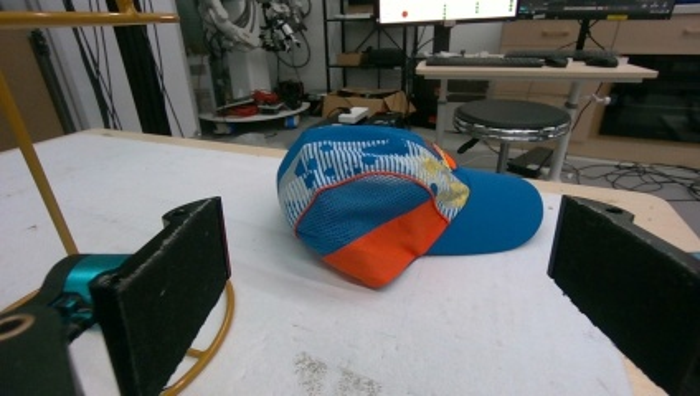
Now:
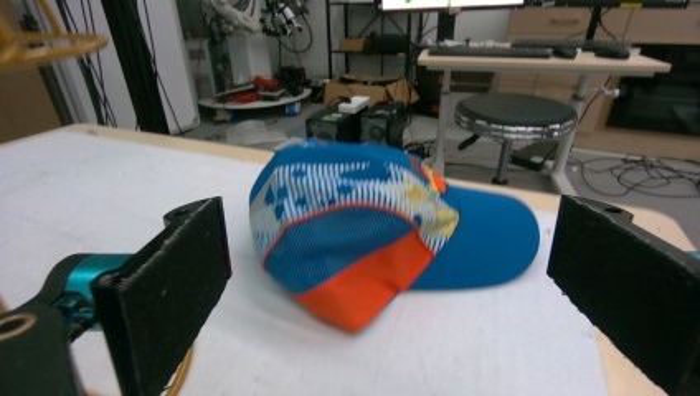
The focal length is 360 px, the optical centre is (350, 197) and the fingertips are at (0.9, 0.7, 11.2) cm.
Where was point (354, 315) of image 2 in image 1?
[379, 272]
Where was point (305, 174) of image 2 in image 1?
[332, 148]
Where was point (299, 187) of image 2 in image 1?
[327, 159]
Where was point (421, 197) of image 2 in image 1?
[436, 169]
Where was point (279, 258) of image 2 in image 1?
[311, 221]
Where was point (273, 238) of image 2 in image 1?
[305, 204]
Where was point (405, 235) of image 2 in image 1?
[423, 202]
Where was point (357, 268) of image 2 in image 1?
[381, 230]
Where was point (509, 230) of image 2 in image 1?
[514, 203]
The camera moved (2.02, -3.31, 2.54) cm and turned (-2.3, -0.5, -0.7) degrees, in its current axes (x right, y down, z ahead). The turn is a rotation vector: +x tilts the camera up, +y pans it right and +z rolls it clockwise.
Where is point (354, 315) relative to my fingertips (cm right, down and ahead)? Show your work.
Match in image 1: (379, 272)
Lens distortion: small
With the camera's turn undone = (379, 272) rotated by (2.3, 0.5, 0.7) degrees = (381, 257)
Parallax in y = 257 - 315 = -58 px
Pixels from centre = 257 - 197 = 60 px
Depth = (focal length * move down - pixels from centre * move ahead) / parallax = (360 * (-3.31) - 60 * 2.54) / (-58) = (-1191.6 - 152.4) / (-58) = -1344 / (-58) = 23.2 cm
Right of the camera = (x - centre x) * depth / focal length = (354 - 350) * 23.2 / 360 = 0.3 cm
Down from the camera = (y - centre y) * depth / focal length = (315 - 197) * 23.2 / 360 = 7.6 cm
Offset = (right, down, depth) - fingertips = (0.3, 7.6, 23.2) - (0.9, 0.7, 11.2) = (-0.6, 6.9, 12.0) cm
Is that point where the fingertips would close? no
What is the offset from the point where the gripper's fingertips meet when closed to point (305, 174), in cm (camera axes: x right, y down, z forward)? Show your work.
Match in image 1: (332, 148)
Lens distortion: small
With the camera's turn undone = (332, 148) rotated by (2.3, 0.5, 0.7) degrees = (336, 133)
Parallax in y = 133 - 174 = -41 px
Pixels from centre = 133 - 197 = -64 px
Depth = (focal length * move down - pixels from centre * move ahead) / parallax = (360 * (-3.31) - (-64) * 2.54) / (-41) = (-1191.6 - (-162.56)) / (-41) = -1029.04 / (-41) = 25.1 cm
Right of the camera = (x - centre x) * depth / focal length = (305 - 350) * 25.1 / 360 = -3.1 cm
Down from the camera = (y - centre y) * depth / focal length = (174 - 197) * 25.1 / 360 = -1.6 cm
Offset = (right, down, depth) - fingertips = (-3.1, -1.6, 25.1) - (0.9, 0.7, 11.2) = (-4.0, -2.3, 13.9) cm
Is that point where the fingertips would close? no
